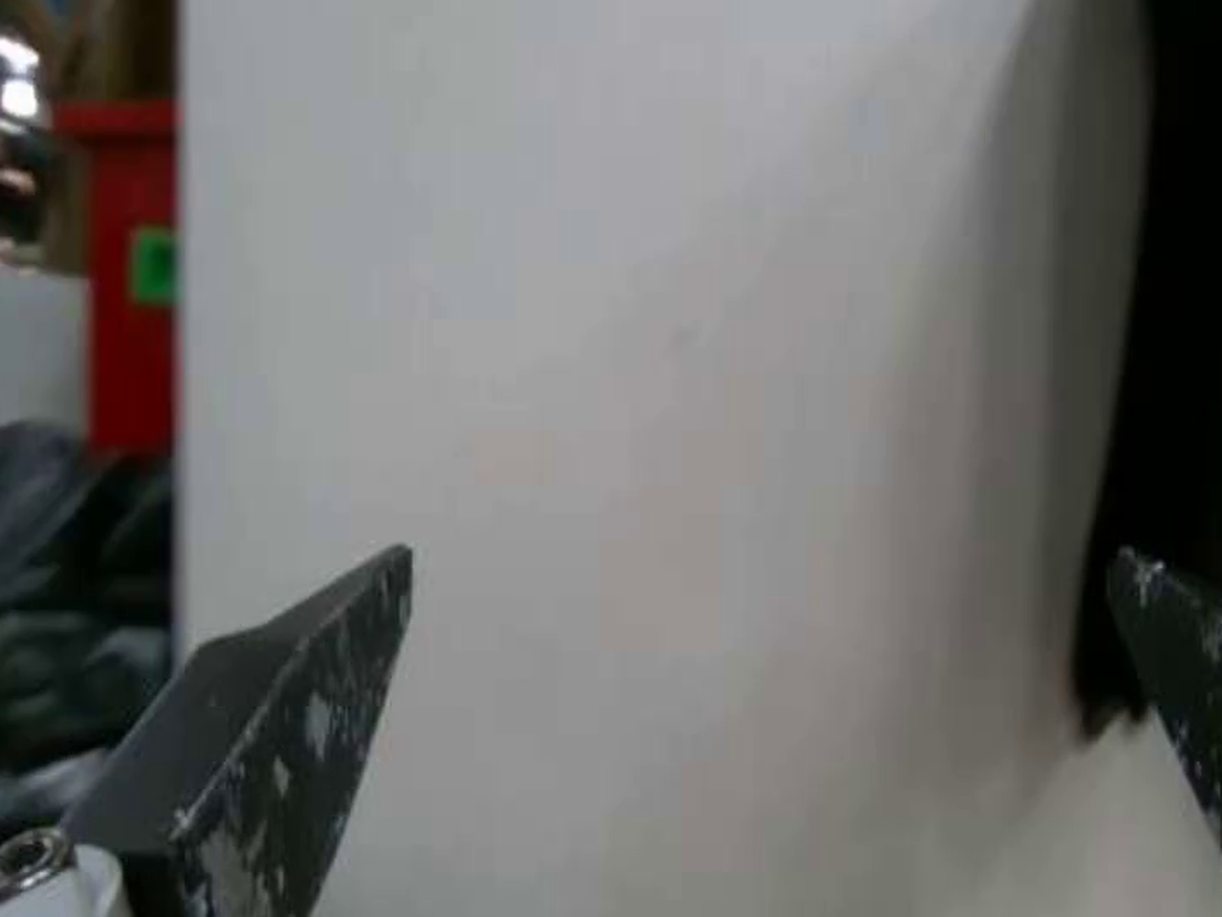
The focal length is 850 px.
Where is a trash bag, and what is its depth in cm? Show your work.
Location: (11, 565)
Edge pixels: (12, 425), (12, 821)
Size in the image = 821 - 425 = 396 px
Real size ≈ 22.8 cm
Depth = focal length · real size / size in the image = 850 · 22.8 / 396 = 48.9 cm
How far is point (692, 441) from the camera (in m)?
0.445
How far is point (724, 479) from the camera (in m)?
0.446
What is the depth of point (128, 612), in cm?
48.9
